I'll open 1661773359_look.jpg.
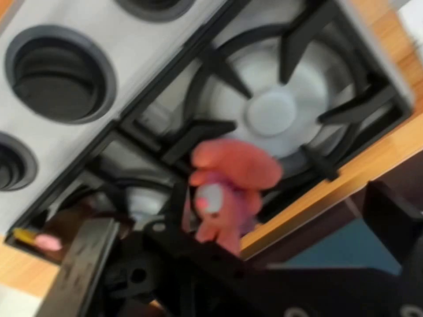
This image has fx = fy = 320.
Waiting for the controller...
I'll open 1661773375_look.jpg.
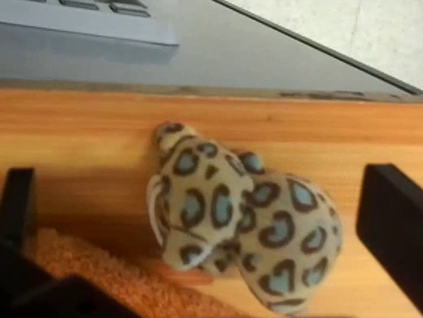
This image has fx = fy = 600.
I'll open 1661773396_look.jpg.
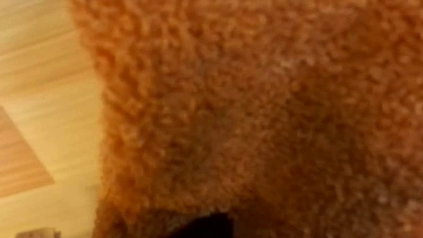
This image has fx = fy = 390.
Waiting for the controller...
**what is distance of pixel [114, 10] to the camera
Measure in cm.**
around 10.5 centimeters

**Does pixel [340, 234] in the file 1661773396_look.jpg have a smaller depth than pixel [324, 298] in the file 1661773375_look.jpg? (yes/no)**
yes

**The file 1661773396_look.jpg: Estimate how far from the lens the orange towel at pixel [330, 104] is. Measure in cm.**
around 10.8 centimeters

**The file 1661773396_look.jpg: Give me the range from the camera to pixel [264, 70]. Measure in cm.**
around 10.9 centimeters

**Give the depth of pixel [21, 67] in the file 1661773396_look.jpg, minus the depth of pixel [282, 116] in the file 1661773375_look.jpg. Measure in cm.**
-10.2 centimeters

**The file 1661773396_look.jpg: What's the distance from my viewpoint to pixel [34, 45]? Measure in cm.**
around 11.4 centimeters

